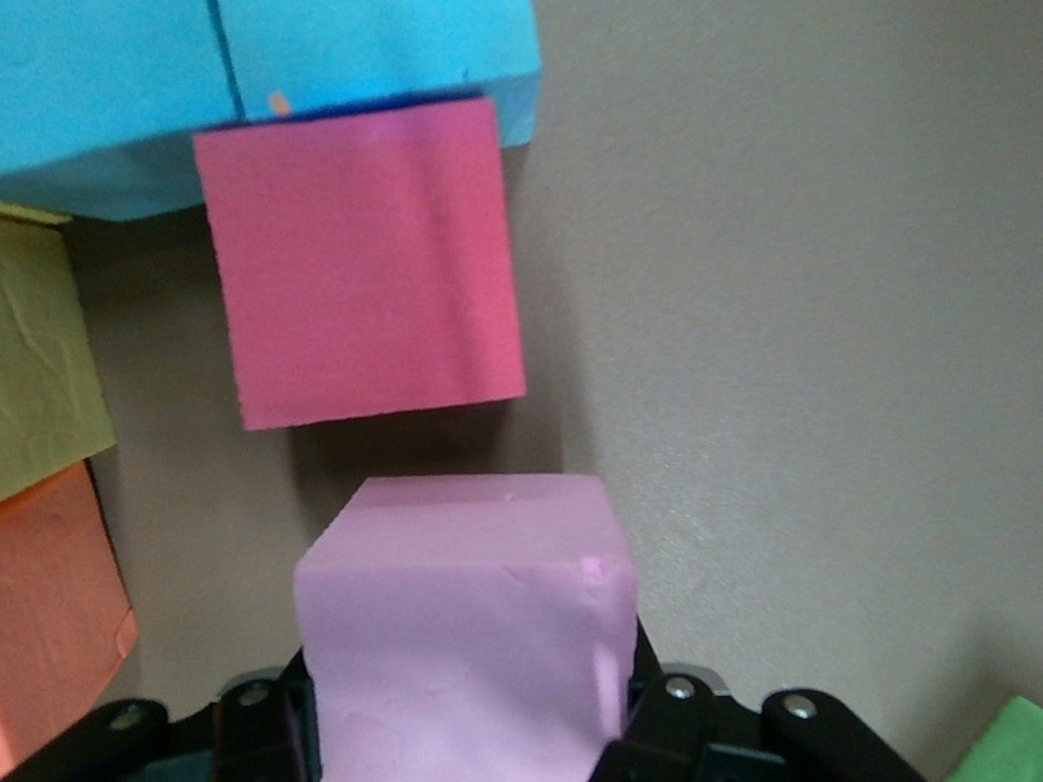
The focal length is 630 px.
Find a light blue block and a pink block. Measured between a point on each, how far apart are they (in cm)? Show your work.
Light blue block: at (316, 56), depth ≈ 12.3 cm
Pink block: at (468, 603), depth ≈ 11.4 cm
Offset in the image plane ≈ 10.9 cm
Depth offset = 12.3 - 11.4 = 0.9 cm
Distance = √(offset in the image plane² + depth offset²) = √(10.9² + 0.9²) = 10.9 cm
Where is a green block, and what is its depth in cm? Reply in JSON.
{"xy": [1007, 753], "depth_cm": 20.3}
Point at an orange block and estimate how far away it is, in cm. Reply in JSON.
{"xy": [67, 618], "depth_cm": 17.2}
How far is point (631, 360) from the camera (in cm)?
19.6
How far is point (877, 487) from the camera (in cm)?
20.4
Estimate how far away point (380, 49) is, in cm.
12.3
